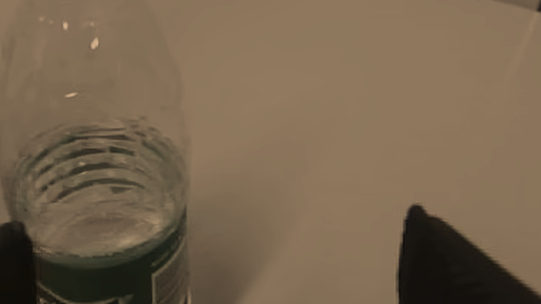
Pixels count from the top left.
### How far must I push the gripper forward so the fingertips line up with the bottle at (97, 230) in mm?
Ignoring sideways offset, the bottle at (97, 230) is ahead of the fingertips along the tool axis by 65 mm.

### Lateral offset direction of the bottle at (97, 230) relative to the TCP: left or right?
Aligning the TCP with the bottle at (97, 230) requires a shift to the left.

